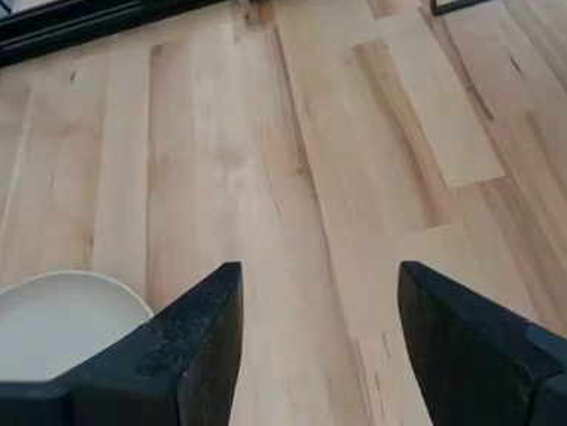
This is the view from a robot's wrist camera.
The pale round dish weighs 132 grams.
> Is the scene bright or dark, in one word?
Bright
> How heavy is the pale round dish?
132 grams
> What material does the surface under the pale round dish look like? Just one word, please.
Wood
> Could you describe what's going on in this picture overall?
The camera looks down at a light wooden surface made of planks with visible grain, with two dark gripper fingers reaching in from the bottom. A pale round dish is partly in view at the lower left. Parts of black objects show along the top edge.
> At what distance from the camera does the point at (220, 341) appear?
8.0 cm
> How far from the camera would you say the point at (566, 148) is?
34.6 cm
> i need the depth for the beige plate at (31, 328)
36.0 cm
